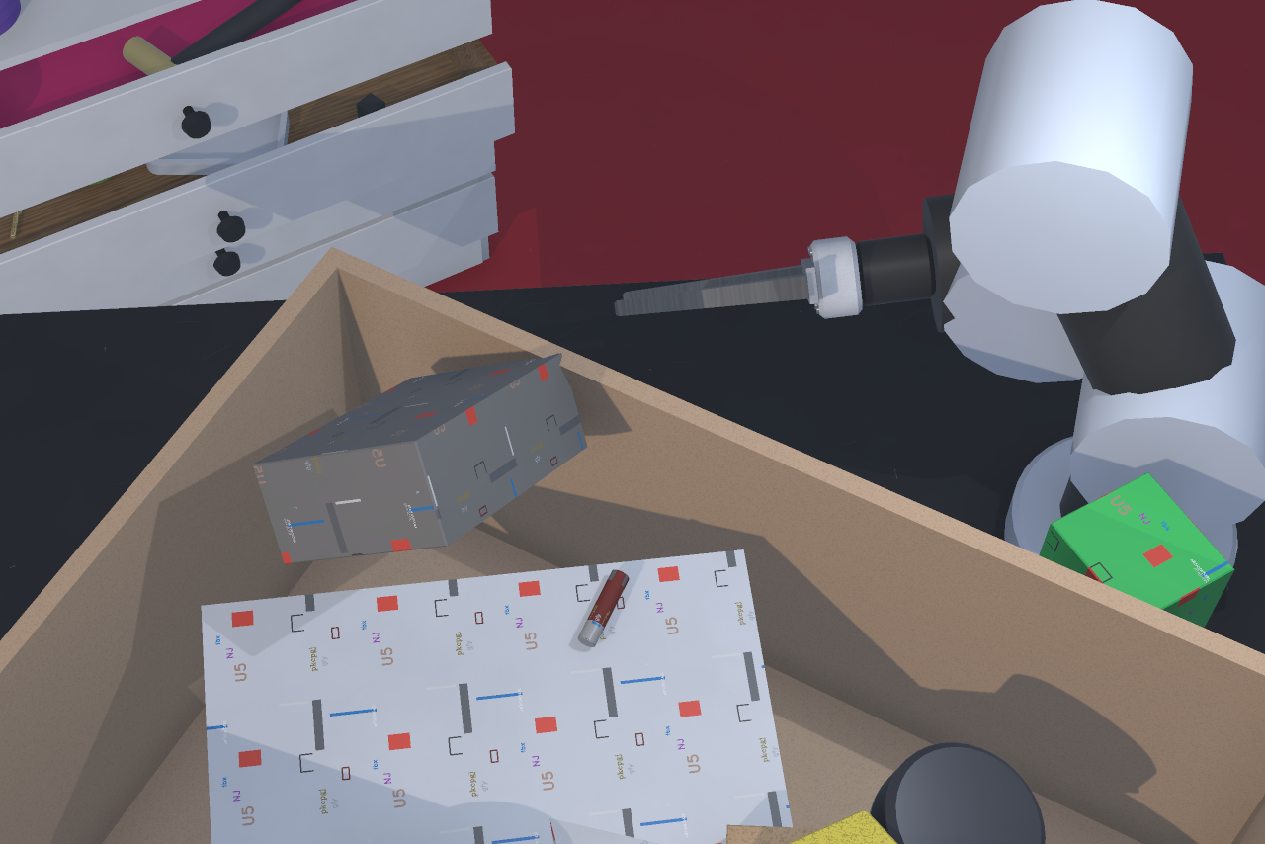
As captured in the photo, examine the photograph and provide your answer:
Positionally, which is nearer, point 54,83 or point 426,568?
point 426,568

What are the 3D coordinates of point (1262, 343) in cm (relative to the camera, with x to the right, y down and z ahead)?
(35.7, -4.5, 106.3)

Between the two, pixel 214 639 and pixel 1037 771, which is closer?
pixel 214 639

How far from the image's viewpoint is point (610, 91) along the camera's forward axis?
2.443m

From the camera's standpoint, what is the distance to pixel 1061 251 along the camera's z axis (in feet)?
3.074

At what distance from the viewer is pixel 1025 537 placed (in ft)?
3.901

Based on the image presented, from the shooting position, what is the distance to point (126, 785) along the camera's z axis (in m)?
1.092

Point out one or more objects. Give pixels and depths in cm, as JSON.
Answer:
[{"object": "box", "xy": [421, 461], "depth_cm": 90.8}]

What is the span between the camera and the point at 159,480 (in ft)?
3.224

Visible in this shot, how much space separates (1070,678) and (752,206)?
4.535 feet

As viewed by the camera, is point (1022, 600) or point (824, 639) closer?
point (1022, 600)

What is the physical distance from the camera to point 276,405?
107.0 centimetres

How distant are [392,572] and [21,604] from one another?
9.27 inches

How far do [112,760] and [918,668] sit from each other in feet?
1.520

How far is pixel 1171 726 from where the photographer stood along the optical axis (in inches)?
39.29

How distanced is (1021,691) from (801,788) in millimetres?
155

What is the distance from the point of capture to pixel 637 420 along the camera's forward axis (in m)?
1.033

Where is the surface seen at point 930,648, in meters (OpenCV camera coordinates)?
(0.168, 0.128, 1.059)
